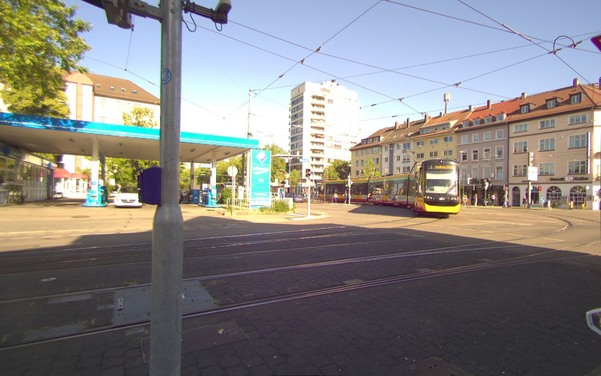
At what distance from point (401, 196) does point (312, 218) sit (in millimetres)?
17451

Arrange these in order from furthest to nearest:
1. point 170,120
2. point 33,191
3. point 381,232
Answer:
point 33,191 > point 381,232 > point 170,120

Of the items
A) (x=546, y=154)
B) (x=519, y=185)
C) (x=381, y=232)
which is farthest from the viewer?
(x=519, y=185)

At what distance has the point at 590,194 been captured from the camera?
4482 centimetres

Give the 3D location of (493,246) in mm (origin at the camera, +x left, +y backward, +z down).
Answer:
(-5039, -8125, 1410)

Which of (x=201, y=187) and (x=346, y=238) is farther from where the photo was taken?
(x=201, y=187)

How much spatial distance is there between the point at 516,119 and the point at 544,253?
57.5m

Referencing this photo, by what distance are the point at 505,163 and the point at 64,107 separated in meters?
71.8

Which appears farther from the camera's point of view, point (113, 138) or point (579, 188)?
point (579, 188)

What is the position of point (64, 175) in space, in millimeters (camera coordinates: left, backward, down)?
(35369, -45735, -2086)

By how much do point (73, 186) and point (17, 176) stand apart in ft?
75.0

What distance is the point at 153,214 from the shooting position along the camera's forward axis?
16.5 metres

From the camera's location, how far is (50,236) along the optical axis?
9309mm

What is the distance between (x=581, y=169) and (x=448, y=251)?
54483 mm

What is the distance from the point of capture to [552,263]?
6.19m

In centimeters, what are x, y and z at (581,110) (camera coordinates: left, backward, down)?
(-4164, -4606, -1149)

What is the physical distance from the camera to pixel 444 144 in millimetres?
65453

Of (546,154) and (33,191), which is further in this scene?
(546,154)

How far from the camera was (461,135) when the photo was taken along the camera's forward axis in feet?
205

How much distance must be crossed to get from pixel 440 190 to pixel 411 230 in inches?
324

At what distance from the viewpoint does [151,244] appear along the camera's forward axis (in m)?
7.61

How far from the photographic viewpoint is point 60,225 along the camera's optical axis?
39.9 ft

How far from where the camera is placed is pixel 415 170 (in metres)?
19.0
